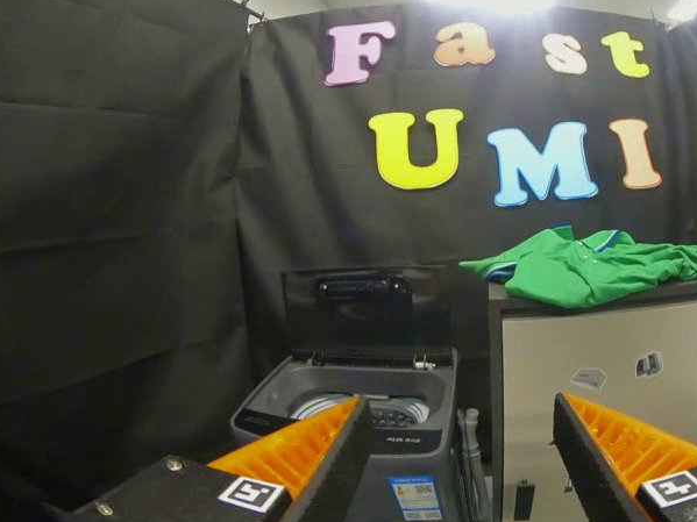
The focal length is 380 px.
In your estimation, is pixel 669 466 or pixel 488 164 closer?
pixel 669 466

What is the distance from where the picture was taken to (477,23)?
1.165 m

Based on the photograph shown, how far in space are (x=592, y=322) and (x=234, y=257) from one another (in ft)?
3.572

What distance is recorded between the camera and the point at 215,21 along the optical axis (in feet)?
3.580

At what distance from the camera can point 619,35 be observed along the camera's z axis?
39.52 inches

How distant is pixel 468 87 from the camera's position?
1.199 metres

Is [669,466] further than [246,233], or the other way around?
[246,233]

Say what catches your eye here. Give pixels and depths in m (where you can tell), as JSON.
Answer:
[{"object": "green shirt", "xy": [601, 266]}, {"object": "small beige cabinet", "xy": [676, 390], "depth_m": 0.377}, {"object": "grey top-loading washing machine", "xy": [383, 460], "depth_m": 0.552}]

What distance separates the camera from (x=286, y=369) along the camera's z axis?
0.828 meters

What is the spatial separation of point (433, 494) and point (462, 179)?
108.1cm

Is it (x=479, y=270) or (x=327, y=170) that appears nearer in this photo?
(x=479, y=270)

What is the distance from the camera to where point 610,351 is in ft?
1.316

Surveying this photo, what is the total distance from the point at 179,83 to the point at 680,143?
1794mm

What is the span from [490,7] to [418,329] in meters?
1.452

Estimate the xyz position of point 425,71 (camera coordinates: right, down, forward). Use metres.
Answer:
(0.237, -0.803, 1.230)

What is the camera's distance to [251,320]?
127.2 centimetres

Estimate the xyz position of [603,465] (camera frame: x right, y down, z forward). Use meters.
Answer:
(0.067, 0.071, 0.077)

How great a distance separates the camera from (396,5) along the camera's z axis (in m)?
1.233
